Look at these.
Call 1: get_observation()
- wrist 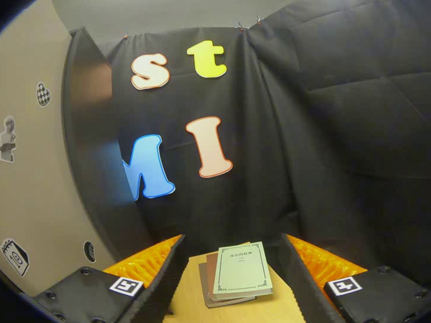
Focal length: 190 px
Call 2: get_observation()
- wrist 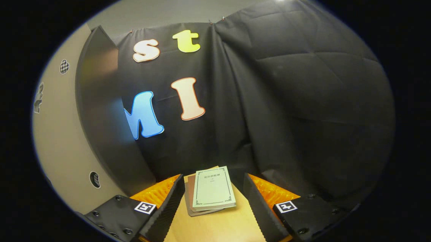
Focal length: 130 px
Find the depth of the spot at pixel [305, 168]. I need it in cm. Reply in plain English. From where the picture was taken, the spot at pixel [305, 168] is about 48.8 cm away.
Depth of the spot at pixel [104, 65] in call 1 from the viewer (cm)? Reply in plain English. From the lens, the spot at pixel [104, 65] in call 1 is about 51.2 cm away.
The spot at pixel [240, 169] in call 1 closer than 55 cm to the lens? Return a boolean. False
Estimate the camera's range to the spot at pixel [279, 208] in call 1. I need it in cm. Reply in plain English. Along the camera's viewing axis, the spot at pixel [279, 208] in call 1 is 82.9 cm out.
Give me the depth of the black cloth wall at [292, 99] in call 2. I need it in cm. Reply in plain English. The black cloth wall at [292, 99] in call 2 appears at a camera distance of 50.0 cm.
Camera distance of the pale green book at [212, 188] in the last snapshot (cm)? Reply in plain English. The distance from the camera to the pale green book at [212, 188] in the last snapshot is 43.2 cm.
